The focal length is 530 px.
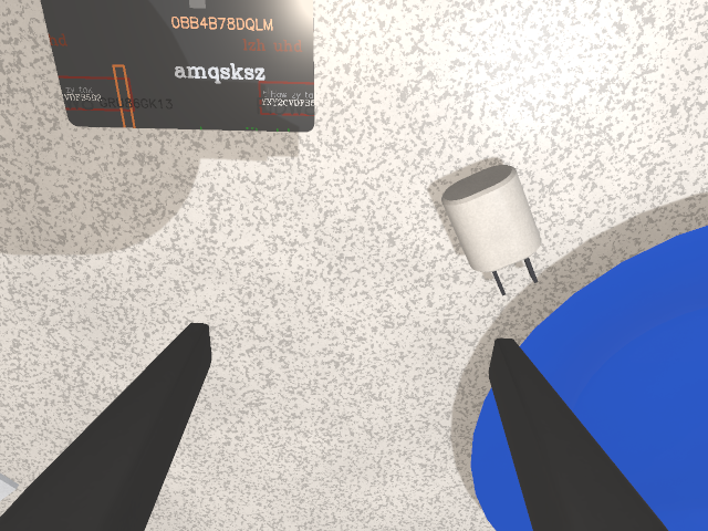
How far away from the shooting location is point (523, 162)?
191mm

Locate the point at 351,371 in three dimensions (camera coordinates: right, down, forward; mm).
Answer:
(-1, 48, 237)

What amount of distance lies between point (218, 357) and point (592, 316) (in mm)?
157

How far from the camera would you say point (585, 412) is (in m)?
0.242

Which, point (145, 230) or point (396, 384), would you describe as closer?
point (145, 230)

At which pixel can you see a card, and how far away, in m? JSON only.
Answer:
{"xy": [185, 63], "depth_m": 0.175}

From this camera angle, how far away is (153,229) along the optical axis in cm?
20.4

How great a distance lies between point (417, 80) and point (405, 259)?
0.224 feet

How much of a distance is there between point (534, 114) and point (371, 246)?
7.6 cm

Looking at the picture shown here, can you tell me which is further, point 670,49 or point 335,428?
point 335,428

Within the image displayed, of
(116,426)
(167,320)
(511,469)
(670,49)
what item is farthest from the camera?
(511,469)

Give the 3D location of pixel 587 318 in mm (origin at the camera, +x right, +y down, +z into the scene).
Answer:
(91, 20, 205)

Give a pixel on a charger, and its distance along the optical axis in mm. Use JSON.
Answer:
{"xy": [492, 220], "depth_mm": 181}

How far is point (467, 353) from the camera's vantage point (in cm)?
23.2

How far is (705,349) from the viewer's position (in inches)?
8.84

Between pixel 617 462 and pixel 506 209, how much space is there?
0.160 m

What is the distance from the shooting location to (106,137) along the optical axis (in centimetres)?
18.8

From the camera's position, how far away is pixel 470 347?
0.756 feet

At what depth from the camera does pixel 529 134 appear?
7.31 inches
